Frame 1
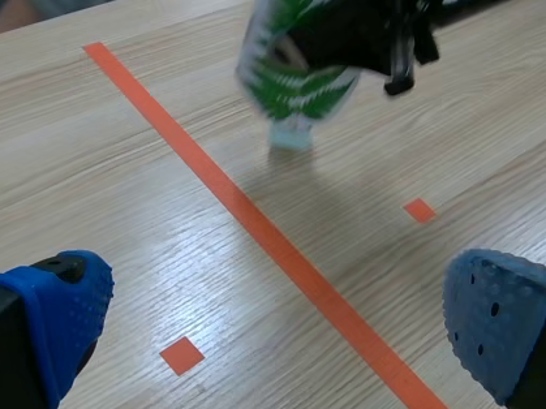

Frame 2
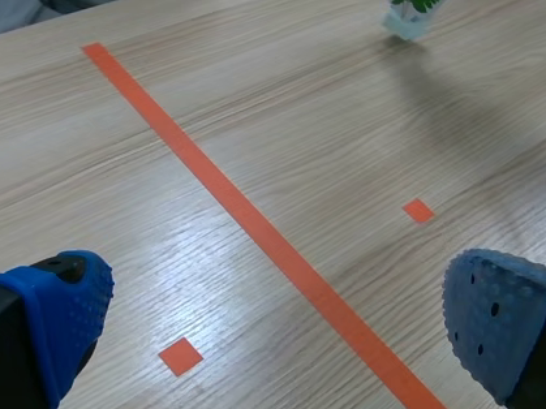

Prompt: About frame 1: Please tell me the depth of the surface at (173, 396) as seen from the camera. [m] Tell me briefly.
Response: About 0.286 metres from the camera.

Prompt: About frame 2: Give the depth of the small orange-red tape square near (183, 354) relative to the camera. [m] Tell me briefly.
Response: 0.303 metres, roughly.

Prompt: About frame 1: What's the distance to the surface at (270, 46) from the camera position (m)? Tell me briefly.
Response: Somewhere near 0.332 metres.

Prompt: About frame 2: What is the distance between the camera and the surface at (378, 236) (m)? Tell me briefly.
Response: Maybe 0.379 metres.

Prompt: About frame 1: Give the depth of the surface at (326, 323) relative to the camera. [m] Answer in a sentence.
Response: I'd say 0.328 metres.

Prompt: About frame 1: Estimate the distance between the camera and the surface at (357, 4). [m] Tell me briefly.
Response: Somewhere near 0.289 metres.

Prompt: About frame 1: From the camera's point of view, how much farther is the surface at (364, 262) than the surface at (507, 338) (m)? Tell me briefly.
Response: Just about 0.262 metres.

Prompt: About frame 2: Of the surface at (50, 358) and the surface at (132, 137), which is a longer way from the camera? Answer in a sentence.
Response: The farther one is the surface at (132, 137).

